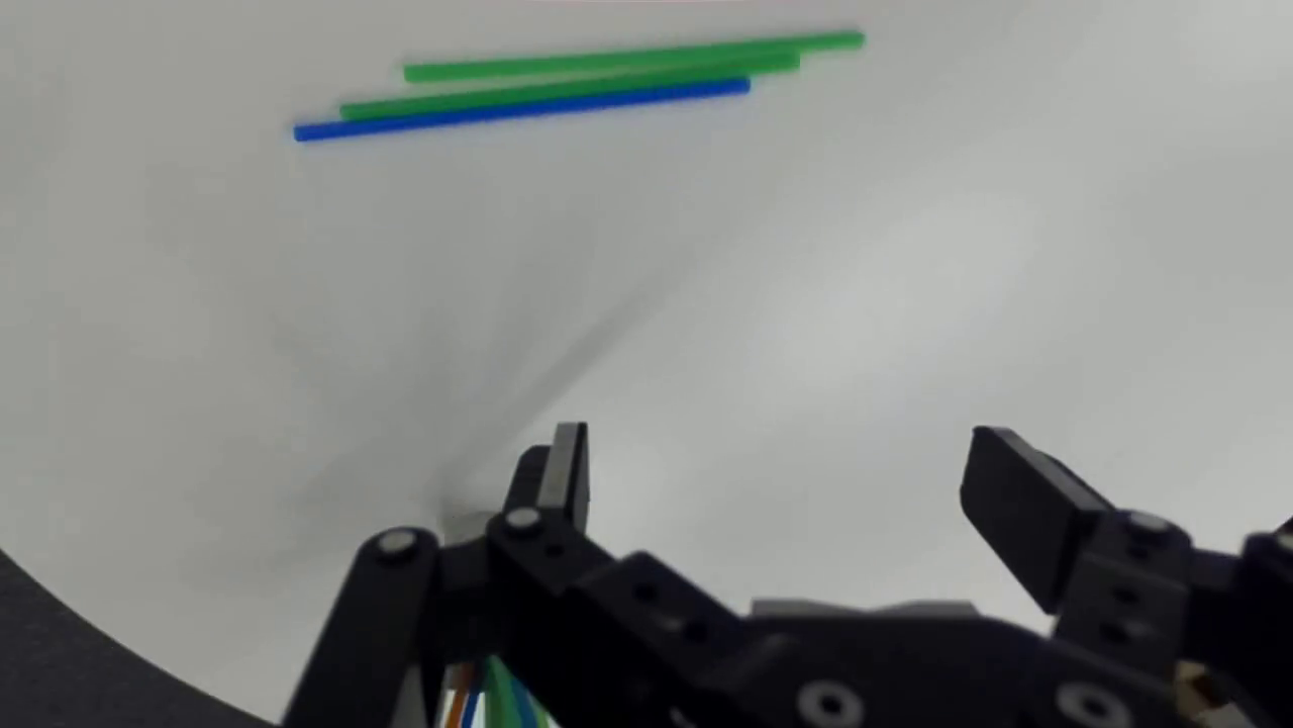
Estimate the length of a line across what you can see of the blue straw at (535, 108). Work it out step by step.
Actual span ≈ 25.1 cm
Edges: (294, 134), (749, 85)
Span in pixels = √((749 − 294)² + (134 − 85)²) = 458 px
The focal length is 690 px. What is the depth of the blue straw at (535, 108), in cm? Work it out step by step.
Depth = focal length × actual span ÷ span in pixels = 690 × 25.1 ÷ 458 = 37.8 cm
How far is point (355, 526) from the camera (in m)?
0.54
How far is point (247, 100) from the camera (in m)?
0.36
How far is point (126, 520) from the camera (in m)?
0.50
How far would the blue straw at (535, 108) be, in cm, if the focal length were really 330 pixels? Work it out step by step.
Depth = focal length × actual span ÷ span in pixels = 330 × 25.1 ÷ 458 = 18.1 cm
